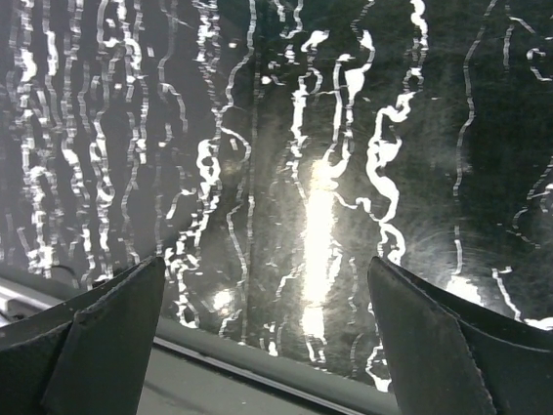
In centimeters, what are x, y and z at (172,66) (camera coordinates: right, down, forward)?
(-10.5, -14.2, 38.6)

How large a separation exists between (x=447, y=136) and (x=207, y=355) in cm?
32.3

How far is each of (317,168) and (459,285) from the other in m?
0.143

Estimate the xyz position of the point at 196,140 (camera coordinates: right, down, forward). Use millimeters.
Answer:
(-80, -67, 382)

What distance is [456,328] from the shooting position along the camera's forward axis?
8.2 centimetres

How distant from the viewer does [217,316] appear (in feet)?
1.300

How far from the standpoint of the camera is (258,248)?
363mm

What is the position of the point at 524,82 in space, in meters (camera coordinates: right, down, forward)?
(0.162, -0.082, 0.252)

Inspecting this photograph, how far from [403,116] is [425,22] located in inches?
2.60

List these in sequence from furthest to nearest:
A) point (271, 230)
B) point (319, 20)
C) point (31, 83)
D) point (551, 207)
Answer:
point (31, 83), point (271, 230), point (319, 20), point (551, 207)

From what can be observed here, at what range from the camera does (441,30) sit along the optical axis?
0.892 feet

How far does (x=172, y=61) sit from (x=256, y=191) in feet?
0.528

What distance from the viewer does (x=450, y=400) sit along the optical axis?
0.084m

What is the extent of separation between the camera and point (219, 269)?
387mm

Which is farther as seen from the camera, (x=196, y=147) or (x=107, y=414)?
(x=196, y=147)

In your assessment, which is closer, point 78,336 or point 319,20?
point 78,336

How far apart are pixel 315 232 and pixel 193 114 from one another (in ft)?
0.554

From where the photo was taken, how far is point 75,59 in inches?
17.81

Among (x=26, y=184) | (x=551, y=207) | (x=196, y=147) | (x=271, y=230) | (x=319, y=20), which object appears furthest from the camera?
(x=26, y=184)

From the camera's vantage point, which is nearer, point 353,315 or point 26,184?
point 353,315

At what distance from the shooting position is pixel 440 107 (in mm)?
277

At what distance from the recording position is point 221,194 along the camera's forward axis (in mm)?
376

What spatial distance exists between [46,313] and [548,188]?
28.8 cm
